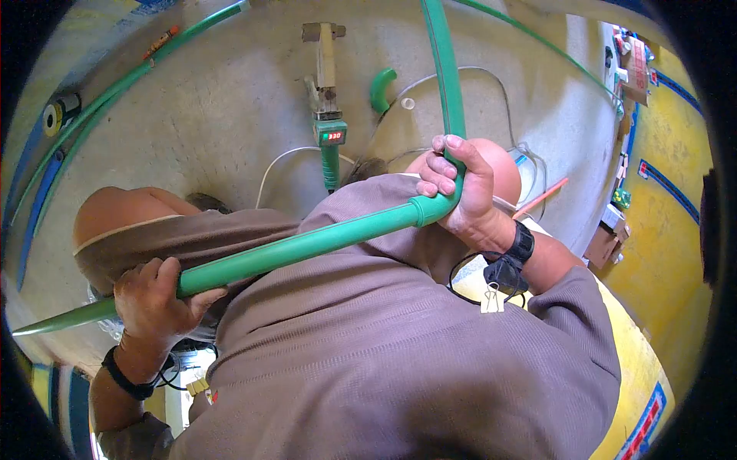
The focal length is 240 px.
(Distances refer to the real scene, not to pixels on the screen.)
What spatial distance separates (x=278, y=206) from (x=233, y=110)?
262 millimetres

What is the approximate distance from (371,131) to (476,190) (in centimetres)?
37.2

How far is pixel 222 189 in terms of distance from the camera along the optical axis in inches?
19.01

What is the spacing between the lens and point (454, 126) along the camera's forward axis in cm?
22.5

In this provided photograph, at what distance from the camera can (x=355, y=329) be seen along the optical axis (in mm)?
192

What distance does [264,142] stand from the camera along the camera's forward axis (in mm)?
466

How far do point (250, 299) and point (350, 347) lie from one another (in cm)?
14.2

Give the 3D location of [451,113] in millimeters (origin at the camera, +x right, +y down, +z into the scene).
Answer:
(101, -124, 220)

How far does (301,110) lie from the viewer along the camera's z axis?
0.46m

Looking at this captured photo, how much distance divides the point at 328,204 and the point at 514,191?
0.28m

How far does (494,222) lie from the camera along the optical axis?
0.24m

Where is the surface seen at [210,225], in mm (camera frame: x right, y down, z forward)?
(-191, -4, 264)

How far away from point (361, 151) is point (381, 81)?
17.9cm

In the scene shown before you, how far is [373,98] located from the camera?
1.575 feet

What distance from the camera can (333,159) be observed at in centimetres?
44.8

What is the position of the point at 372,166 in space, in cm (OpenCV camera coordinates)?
(3.5, -15.0, 55.8)

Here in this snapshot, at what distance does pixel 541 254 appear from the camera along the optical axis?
9.59 inches
